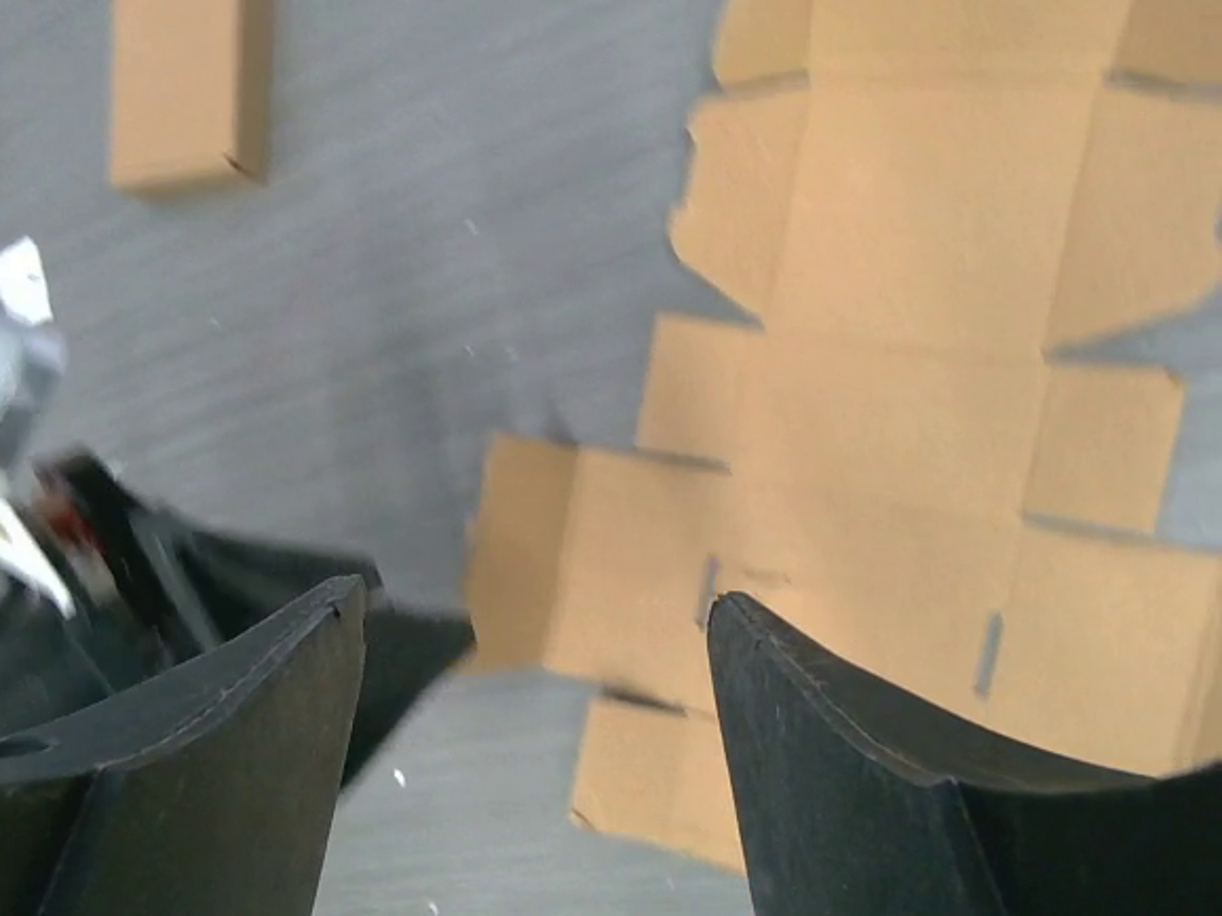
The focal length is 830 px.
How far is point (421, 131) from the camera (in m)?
0.390
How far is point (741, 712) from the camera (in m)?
0.125
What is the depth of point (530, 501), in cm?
36.8
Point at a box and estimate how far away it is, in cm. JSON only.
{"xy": [188, 62], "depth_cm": 40.8}
